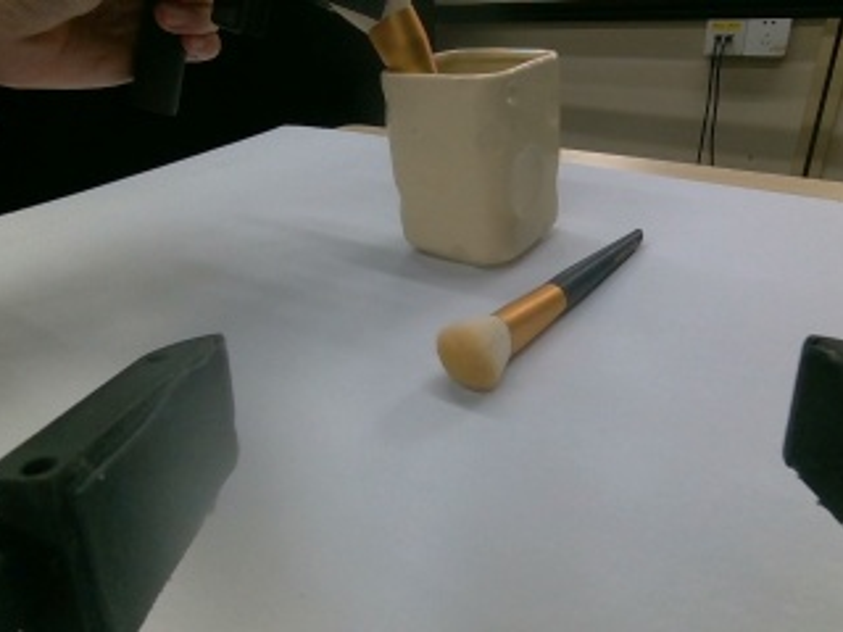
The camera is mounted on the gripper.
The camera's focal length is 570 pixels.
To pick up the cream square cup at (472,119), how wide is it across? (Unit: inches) 3.7
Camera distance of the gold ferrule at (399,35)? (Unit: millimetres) 296
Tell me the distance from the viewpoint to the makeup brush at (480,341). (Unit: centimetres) 23.2
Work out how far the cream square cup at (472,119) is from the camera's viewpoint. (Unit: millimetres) 286
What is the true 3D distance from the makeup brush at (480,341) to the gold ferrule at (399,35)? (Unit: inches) 6.8
